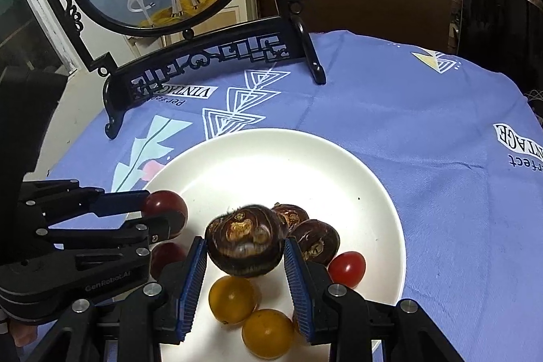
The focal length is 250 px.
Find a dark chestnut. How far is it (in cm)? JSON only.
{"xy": [245, 241], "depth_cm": 11.3}
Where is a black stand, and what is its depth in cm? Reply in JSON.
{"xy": [281, 37], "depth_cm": 35.2}
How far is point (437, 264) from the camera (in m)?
0.156
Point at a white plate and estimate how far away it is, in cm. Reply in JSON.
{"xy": [267, 167], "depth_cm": 25.2}
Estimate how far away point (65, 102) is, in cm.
96.3
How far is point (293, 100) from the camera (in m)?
0.328
